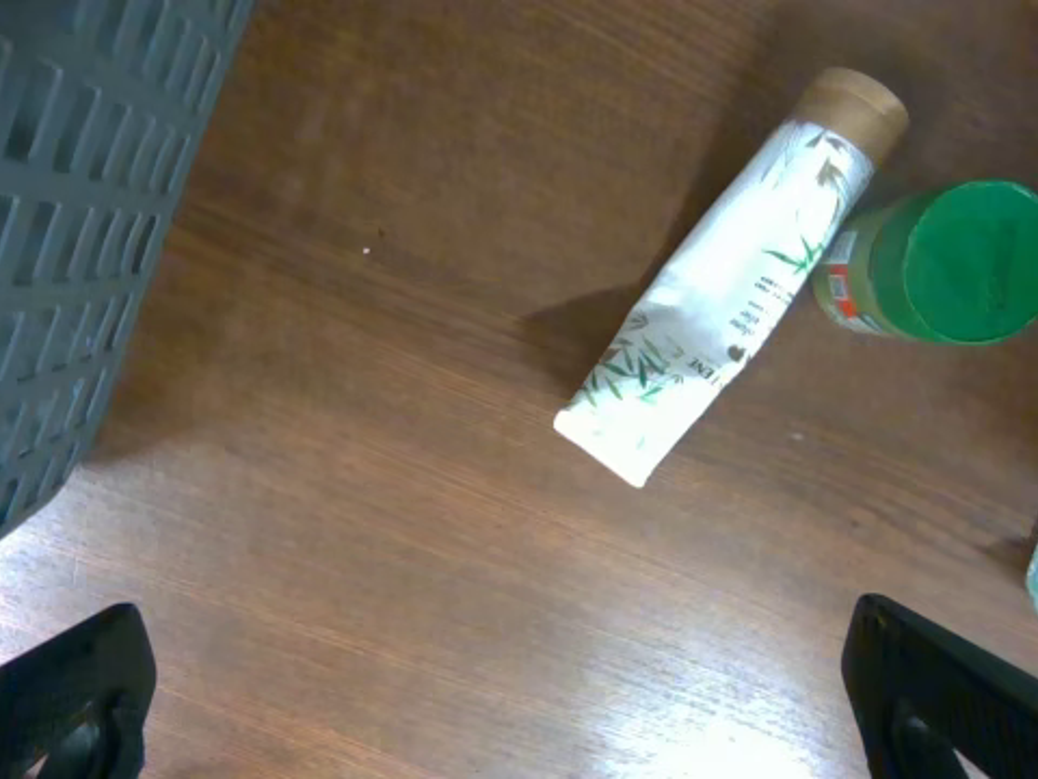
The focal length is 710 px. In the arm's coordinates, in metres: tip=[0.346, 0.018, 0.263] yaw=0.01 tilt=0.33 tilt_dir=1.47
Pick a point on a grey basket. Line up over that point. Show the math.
Grey basket: pixel (9, 115)
Where the gripper would land: (482, 389)
Offset right in the image: about -0.122 m
Offset up in the image: about 0.092 m
Image right, in the arm's axes = (cos(yaw), sin(yaw)) = (cos(0.01), sin(0.01)) = (1.000, 0.010)
Image up, in the arm's axes = (-sin(yaw), cos(yaw)) = (-0.010, 1.000)
Move = offset right * image right + offset up * image up = -0.122 * (1.000, 0.010) + 0.092 * (-0.010, 1.000) = (-0.123, 0.091) m
Goal = tip + move = (0.346, 0.018) + (-0.123, 0.091) = (0.223, 0.109) m
Distance to move = sqrt((-0.123)^2 + 0.091^2) = 0.153 m
Already lined up (within 0.02 m)? 0.153 >= 0.02, so no
